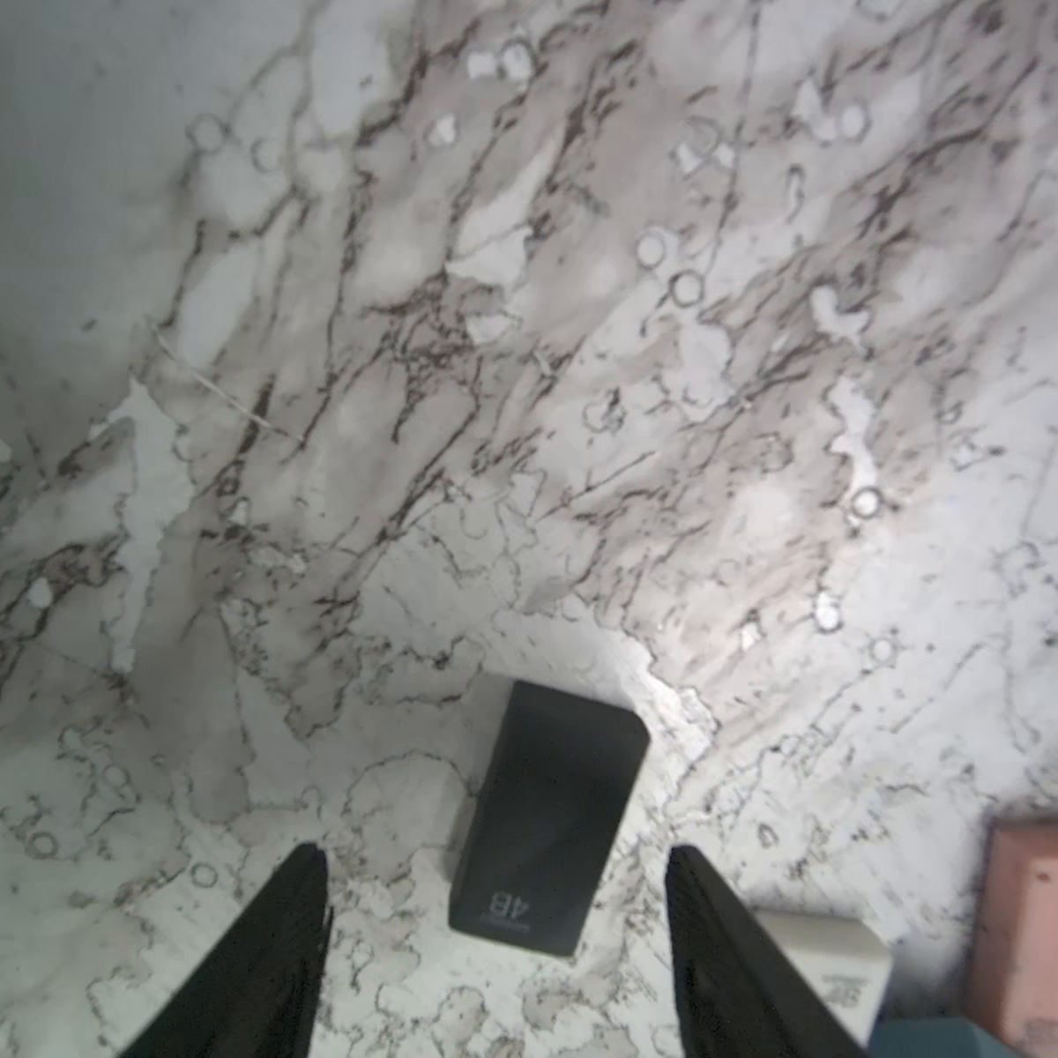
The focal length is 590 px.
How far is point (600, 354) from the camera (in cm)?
9.1
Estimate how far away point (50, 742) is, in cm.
10.4
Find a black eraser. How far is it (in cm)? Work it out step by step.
Pixel: (568, 743)
Endpoints: (508, 944), (586, 698)
Apparent span = √((586 - 508)² + (944 - 698)²) = 258 px
True span ≈ 4.6 cm
Distance = focal length · true span / apparent span = 590 · 4.6 / 258 = 10.5 cm
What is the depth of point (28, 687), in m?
0.101
